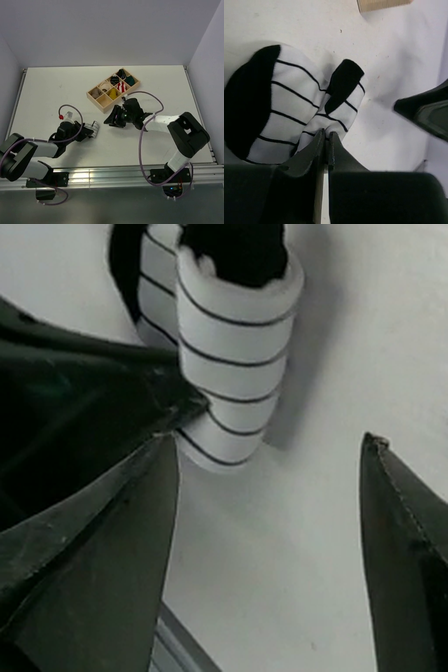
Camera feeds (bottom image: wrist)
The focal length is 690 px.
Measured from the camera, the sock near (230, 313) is 194 millimetres away.
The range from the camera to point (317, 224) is 200 millimetres.
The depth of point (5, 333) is 256 millimetres.
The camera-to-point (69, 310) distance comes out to 393 millimetres.
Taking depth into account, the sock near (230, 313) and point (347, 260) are 38 millimetres apart.
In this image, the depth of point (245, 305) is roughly 192 millimetres.
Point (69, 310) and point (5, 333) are 143 millimetres apart.
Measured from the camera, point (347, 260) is 195 millimetres away.
